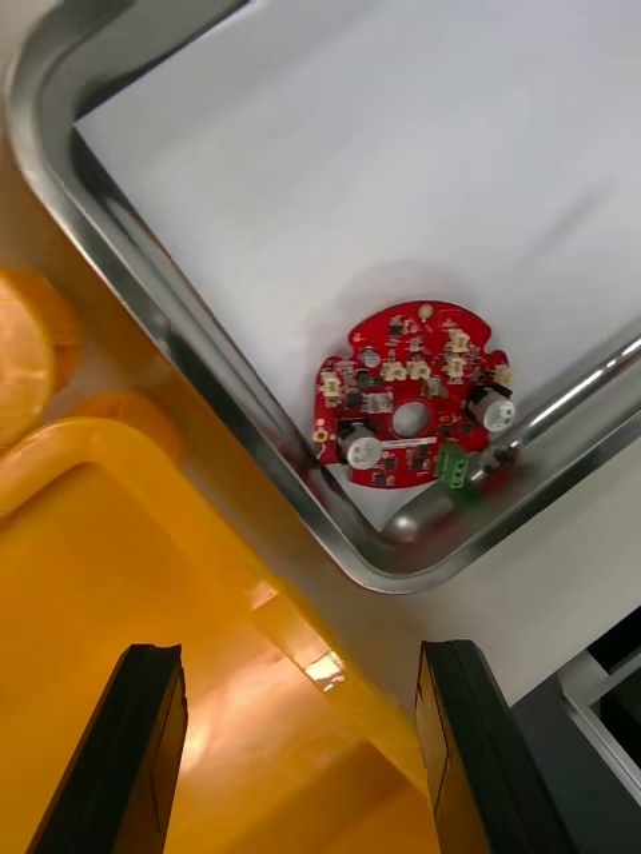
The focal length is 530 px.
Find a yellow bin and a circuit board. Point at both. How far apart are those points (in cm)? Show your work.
Yellow bin: at (159, 561), depth ≈ 24.0 cm
Circuit board: at (411, 398), depth ≈ 23.2 cm
Offset in the image plane ≈ 13.6 cm
Depth offset = 24.0 - 23.2 = 0.8 cm
Distance = √(offset in the image plane² + depth offset²) = √(13.6² + 0.8²) = 13.6 cm
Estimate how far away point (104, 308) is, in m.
0.21
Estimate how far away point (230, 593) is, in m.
0.18
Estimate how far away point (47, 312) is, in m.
0.16
